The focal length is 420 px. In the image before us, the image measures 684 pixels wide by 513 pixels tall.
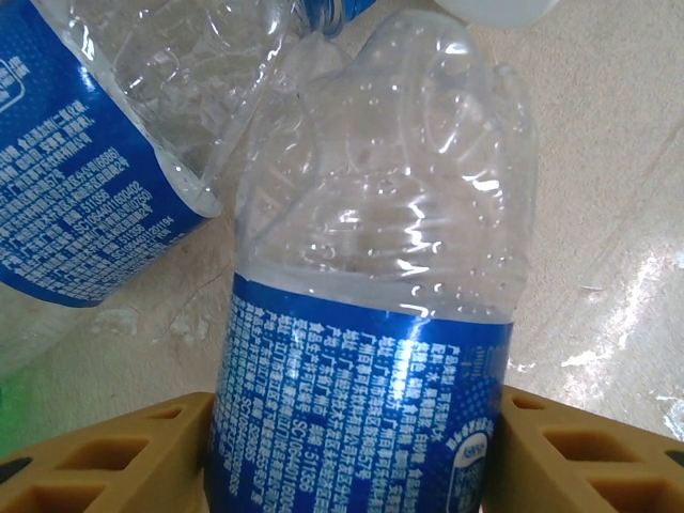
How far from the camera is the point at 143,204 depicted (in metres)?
0.09

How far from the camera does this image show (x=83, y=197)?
0.08 metres

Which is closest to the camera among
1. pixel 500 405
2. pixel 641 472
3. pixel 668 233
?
pixel 641 472

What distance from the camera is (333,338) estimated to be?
5.9cm

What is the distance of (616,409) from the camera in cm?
11.1

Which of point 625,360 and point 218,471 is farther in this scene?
point 625,360

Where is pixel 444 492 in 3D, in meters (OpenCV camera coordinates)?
(0.016, 0.036, 0.062)

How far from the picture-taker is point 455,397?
62 millimetres

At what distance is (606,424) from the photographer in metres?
0.07

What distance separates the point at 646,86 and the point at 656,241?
42 mm

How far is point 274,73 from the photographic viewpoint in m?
0.09

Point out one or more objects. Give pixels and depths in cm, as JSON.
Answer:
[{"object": "blue label", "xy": [358, 417], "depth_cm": 5.8}]

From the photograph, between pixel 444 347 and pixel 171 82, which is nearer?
pixel 444 347

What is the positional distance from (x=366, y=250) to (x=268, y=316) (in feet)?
0.06

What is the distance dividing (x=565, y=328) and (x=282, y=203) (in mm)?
89

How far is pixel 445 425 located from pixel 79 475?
2.12 inches

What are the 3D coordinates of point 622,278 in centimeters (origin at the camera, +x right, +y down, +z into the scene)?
(7.7, 0.7, 11.1)

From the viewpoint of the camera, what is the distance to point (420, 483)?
0.197 feet
